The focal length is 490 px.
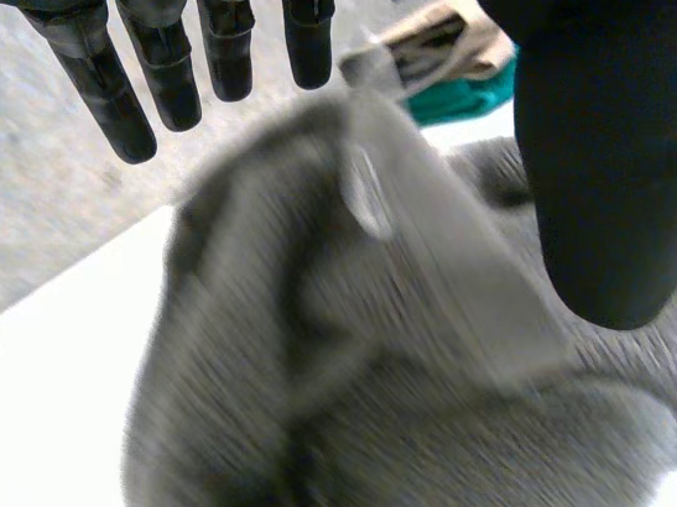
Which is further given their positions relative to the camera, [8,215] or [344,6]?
[344,6]

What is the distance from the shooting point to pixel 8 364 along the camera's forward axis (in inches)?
16.50

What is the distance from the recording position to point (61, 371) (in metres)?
0.364

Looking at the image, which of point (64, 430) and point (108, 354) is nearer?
point (64, 430)

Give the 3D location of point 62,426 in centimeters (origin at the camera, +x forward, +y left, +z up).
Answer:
(29.9, 17.5, -11.0)

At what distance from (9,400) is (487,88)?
500mm

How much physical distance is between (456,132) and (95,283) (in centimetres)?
41.0

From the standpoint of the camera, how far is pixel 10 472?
27.9cm

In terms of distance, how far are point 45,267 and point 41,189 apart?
98 millimetres

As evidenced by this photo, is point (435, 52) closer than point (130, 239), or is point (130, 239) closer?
point (435, 52)

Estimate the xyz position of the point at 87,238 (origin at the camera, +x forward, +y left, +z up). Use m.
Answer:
(0.632, 0.334, 0.021)

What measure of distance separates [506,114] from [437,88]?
3.18 inches

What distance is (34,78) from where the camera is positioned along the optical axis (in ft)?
1.897

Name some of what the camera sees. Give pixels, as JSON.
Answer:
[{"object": "unreadable white label", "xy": [374, 212]}]

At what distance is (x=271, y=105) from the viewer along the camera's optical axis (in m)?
0.853

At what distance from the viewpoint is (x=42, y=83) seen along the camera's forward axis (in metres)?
0.586

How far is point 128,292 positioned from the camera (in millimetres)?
454

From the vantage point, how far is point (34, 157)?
1.910 ft
